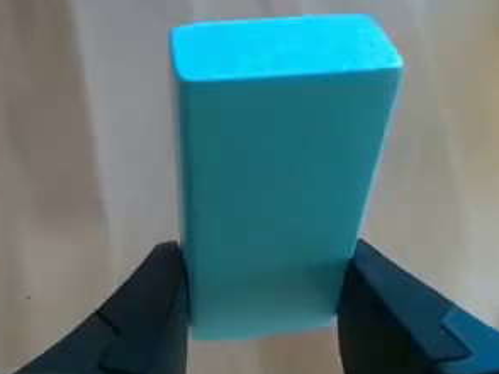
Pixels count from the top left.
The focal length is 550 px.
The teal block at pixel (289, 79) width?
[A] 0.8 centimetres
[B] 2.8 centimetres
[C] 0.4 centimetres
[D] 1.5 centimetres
[B] 2.8 centimetres
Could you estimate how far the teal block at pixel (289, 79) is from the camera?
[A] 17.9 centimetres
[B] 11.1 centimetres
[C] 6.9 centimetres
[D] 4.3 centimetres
[C] 6.9 centimetres
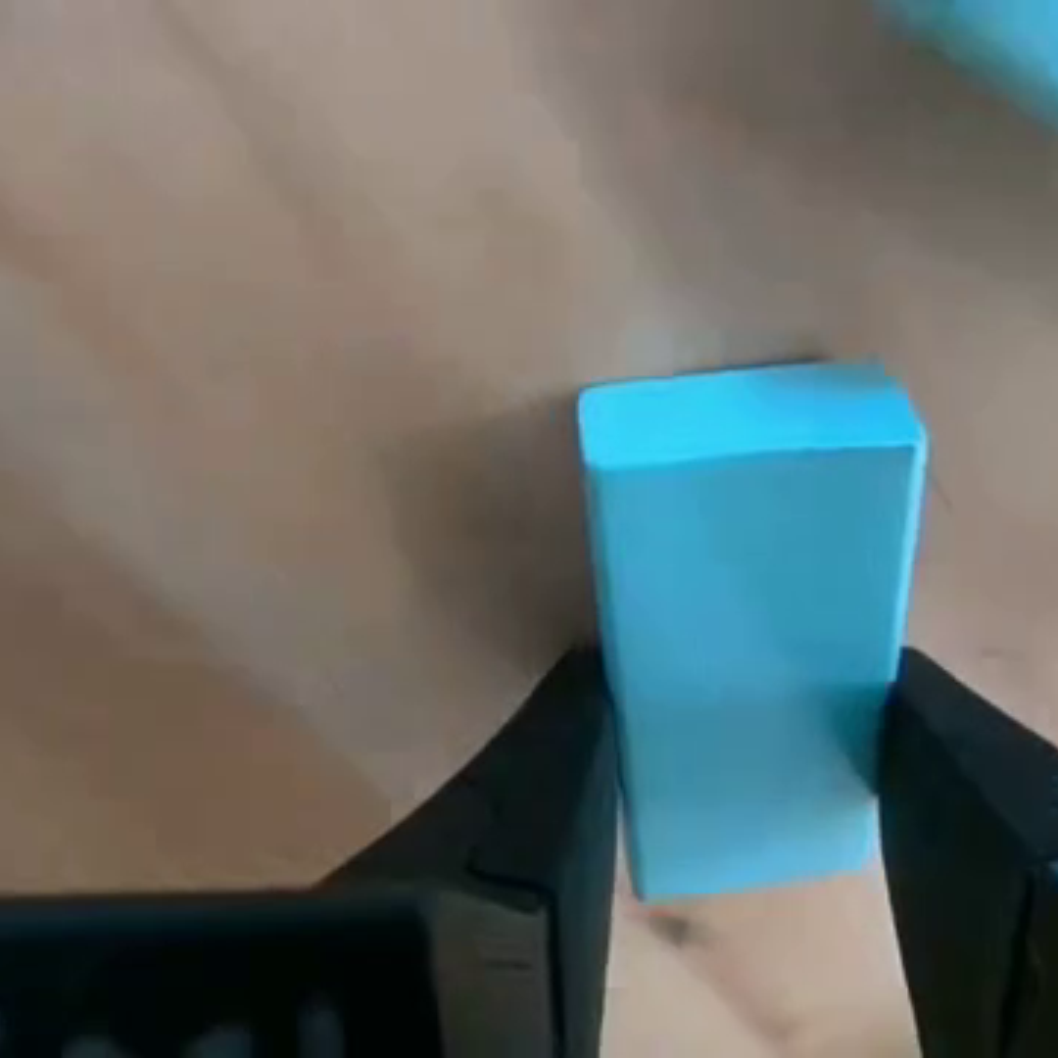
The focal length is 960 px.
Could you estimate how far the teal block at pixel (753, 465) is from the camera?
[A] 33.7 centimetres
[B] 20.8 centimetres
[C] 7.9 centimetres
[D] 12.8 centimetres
[C] 7.9 centimetres
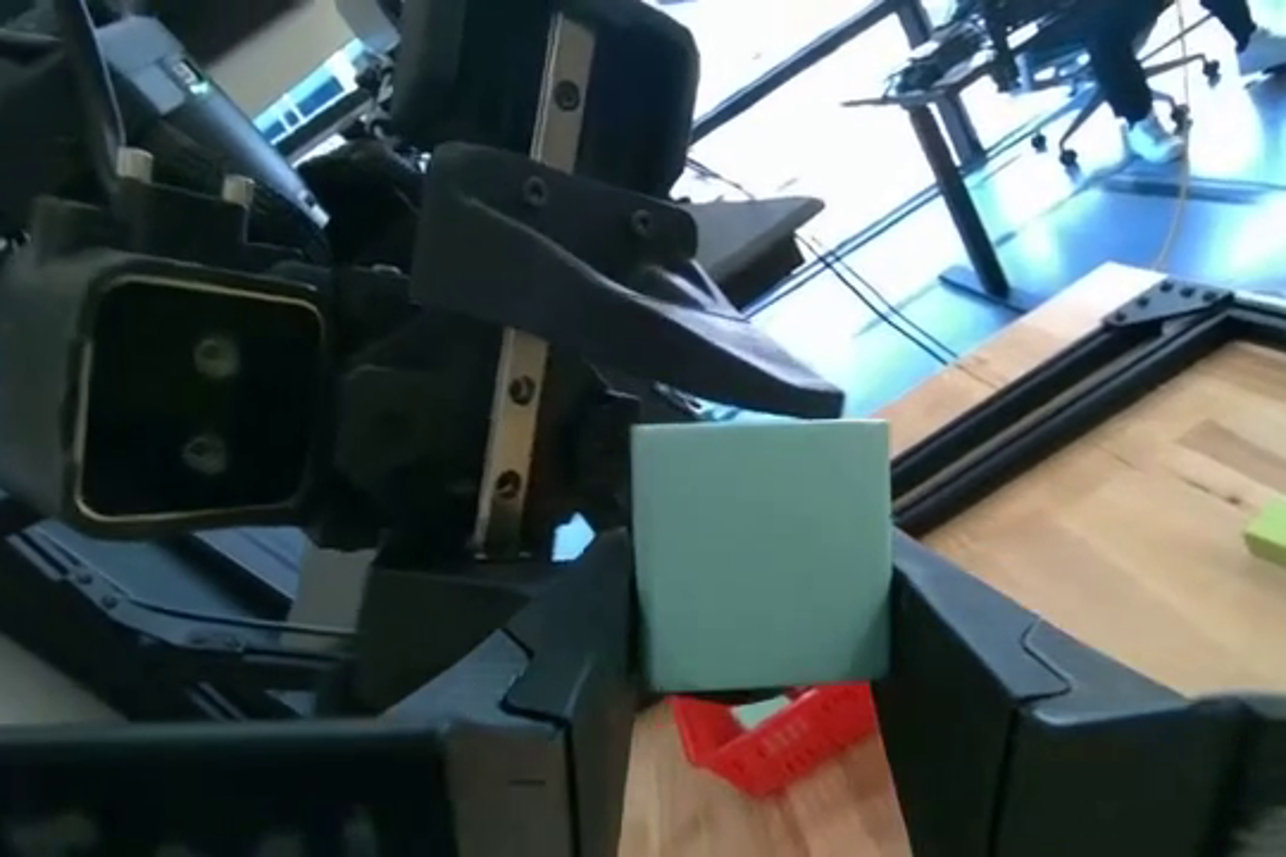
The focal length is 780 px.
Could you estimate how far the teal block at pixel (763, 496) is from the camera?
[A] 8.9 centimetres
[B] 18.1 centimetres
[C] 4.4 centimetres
[A] 8.9 centimetres
